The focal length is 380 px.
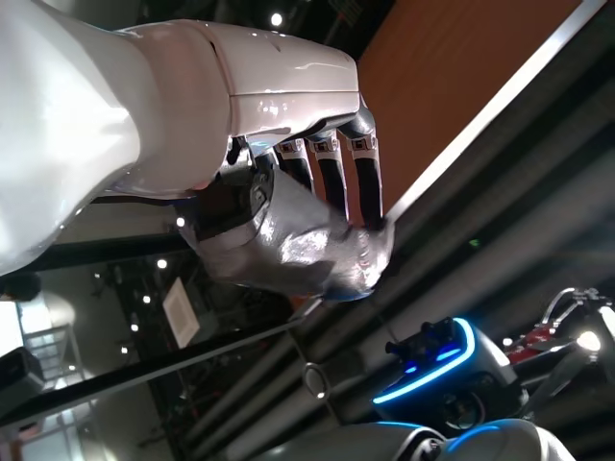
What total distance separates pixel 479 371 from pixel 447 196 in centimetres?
204.2

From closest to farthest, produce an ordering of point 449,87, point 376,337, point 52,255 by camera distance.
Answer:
point 449,87
point 52,255
point 376,337

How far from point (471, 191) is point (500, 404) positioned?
1.991 meters

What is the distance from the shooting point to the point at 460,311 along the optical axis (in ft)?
7.255

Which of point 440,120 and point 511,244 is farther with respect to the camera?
point 511,244

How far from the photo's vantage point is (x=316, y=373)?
260.3cm

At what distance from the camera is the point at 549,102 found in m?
1.906

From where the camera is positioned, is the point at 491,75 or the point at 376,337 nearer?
the point at 491,75

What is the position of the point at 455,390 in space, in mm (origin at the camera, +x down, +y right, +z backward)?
(154, 135, -365)

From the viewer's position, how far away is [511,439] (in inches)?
6.76

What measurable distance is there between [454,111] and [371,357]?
2.377m

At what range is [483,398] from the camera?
35.9 centimetres

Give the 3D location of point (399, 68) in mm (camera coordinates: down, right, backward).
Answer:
(-235, 120, -548)

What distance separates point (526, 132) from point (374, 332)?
5.044 feet

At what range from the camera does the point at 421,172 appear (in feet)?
1.715

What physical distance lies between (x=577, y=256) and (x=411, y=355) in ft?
6.050

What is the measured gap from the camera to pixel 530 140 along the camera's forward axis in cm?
195.9

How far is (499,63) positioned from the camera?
1.453 ft

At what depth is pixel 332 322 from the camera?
2.860 meters

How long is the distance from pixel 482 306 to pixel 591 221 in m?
0.688

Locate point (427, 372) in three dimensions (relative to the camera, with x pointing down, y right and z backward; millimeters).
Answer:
(136, 107, -366)

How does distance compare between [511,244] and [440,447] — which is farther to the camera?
[511,244]

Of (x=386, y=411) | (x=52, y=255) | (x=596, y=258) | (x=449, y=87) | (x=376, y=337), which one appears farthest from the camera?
(x=376, y=337)
